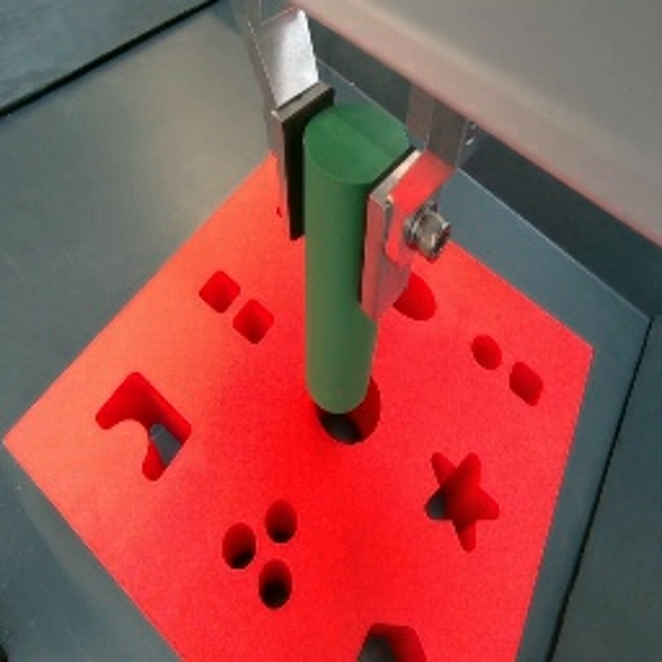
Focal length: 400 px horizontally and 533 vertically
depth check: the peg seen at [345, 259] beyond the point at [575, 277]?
nope
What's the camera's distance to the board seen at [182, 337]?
approx. 0.216 m
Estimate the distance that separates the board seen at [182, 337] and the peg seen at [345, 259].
approx. 0.119 m
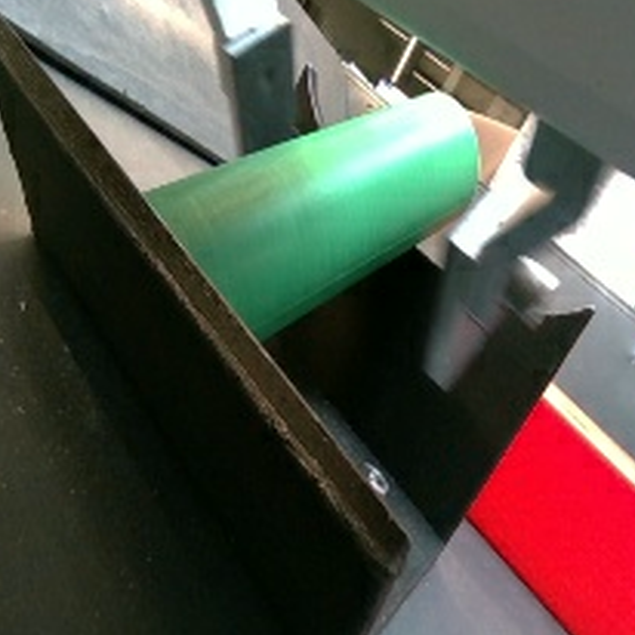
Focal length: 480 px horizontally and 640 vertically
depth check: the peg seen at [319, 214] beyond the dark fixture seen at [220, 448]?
yep
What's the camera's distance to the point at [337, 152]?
approx. 0.118 m
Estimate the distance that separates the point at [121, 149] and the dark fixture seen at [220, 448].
approx. 0.211 m
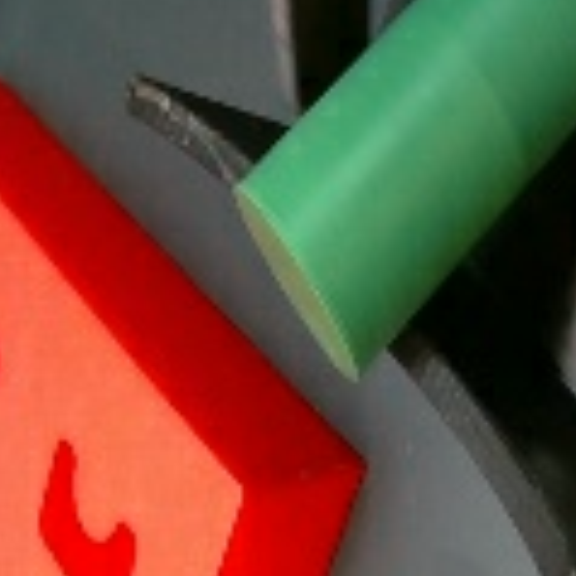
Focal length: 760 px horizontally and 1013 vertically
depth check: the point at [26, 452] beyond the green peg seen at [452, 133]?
yep
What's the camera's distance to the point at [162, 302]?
approx. 0.243 m
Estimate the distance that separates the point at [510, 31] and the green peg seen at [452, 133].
approx. 0.017 m
